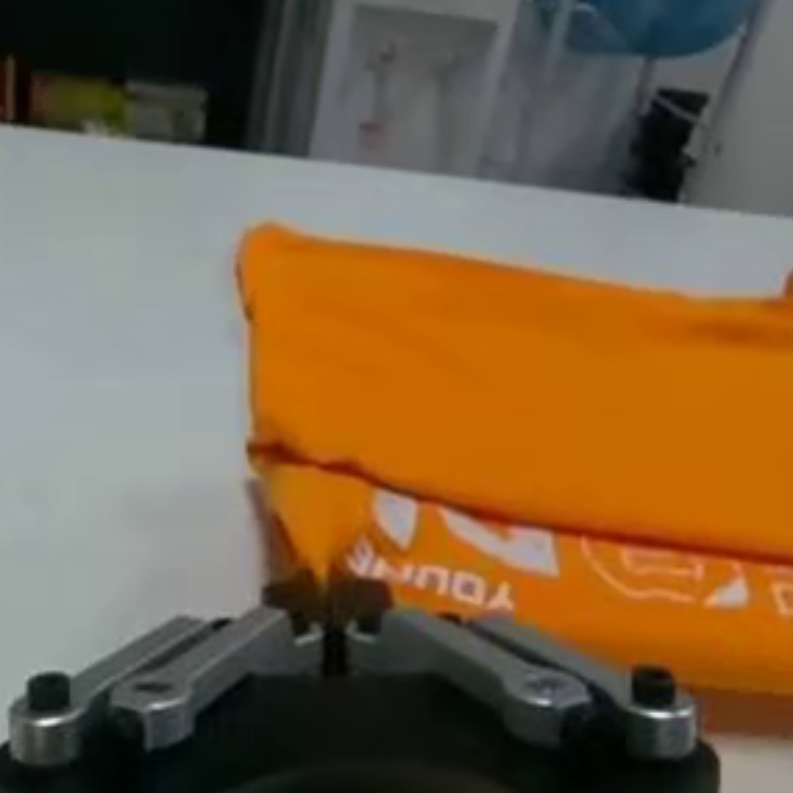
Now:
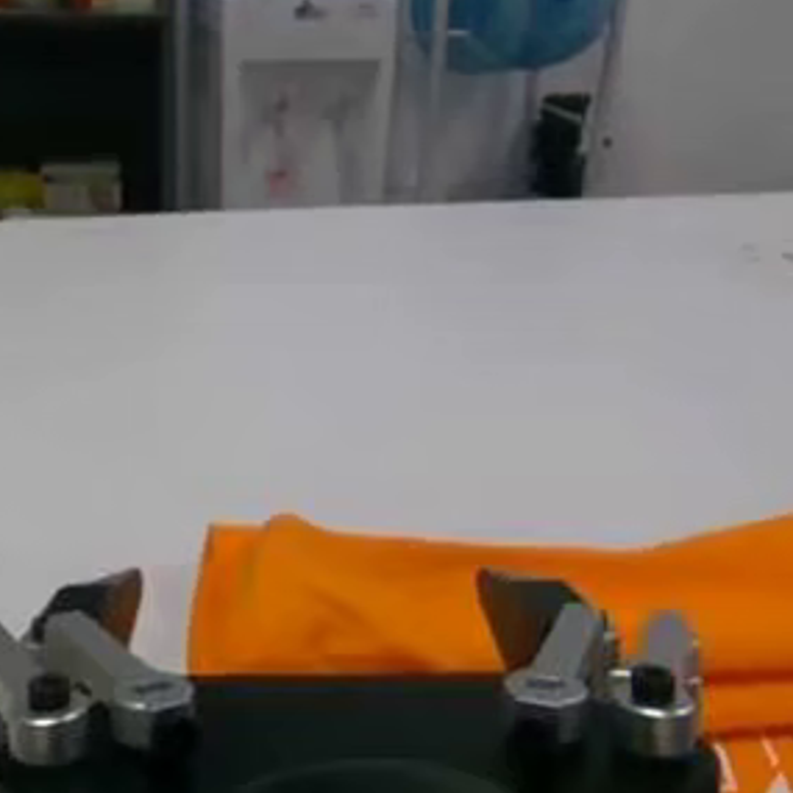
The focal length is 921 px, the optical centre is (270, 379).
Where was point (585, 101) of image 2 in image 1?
[702, 101]
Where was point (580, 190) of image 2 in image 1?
[678, 195]
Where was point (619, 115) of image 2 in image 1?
[734, 124]
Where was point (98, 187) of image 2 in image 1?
[182, 113]
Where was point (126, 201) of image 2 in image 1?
[209, 132]
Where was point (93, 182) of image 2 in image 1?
[177, 107]
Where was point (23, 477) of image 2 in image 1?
[106, 441]
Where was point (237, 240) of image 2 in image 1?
[351, 198]
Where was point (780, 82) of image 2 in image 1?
out of view
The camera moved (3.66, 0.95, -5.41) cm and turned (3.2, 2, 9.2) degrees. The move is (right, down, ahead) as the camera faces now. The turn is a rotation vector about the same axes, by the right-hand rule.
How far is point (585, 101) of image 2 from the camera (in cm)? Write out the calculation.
In image 1: (702, 101)
Lens distortion: small
Corrected for the turn = (702, 101) rotated by (-3.2, -2, -9.2) degrees = (613, 99)
Parallax in x = 613 - 585 = 28 px
Pixels from centre = 613 - 270 = 343 px
Depth = (focal length * move right - pixels from centre * move ahead) / parallax = (921 * 3.66 - 343 * (-5.41)) / 28 = (3370.86 - (-1855.63)) / 28 = 5226.49 / 28 = 186.7 cm
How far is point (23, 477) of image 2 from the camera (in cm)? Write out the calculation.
In image 1: (106, 441)
Lens distortion: small
Corrected for the turn = (106, 441) rotated by (-3.2, -2, -9.2) degrees = (88, 522)
Parallax in x = 88 - 23 = 65 px
Pixels from centre = 88 - 270 = -182 px
Depth = (focal length * move right - pixels from centre * move ahead) / parallax = (921 * 3.66 - (-182) * (-5.41)) / 65 = (3370.86 - 984.62) / 65 = 2386.24 / 65 = 36.7 cm
